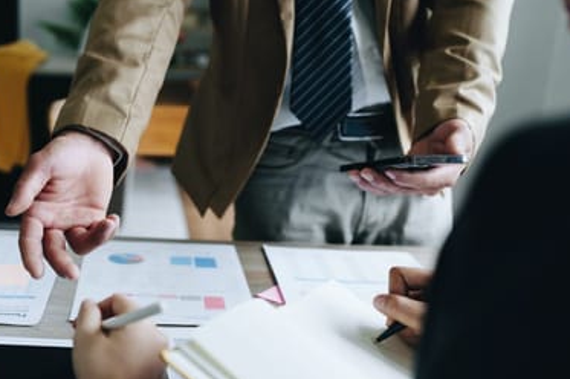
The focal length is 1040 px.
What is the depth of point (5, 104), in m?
3.436
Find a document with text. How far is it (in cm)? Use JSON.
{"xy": [165, 278], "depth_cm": 151.7}
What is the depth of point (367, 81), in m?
1.796
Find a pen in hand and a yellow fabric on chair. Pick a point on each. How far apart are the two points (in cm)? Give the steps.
Pen in hand: at (133, 317), depth ≈ 110.4 cm
Yellow fabric on chair: at (3, 98), depth ≈ 343.0 cm
Offset in the image plane ≈ 77.3 cm
Depth offset = 343.0 − 110.4 = 232.6 cm
Straight-line distance = √(offset in the image plane² + depth offset²) = √(77.3² + 232.6²) = 245.1 cm
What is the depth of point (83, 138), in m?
1.523
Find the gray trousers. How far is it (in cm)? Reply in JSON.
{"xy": [332, 197], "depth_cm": 184.7}
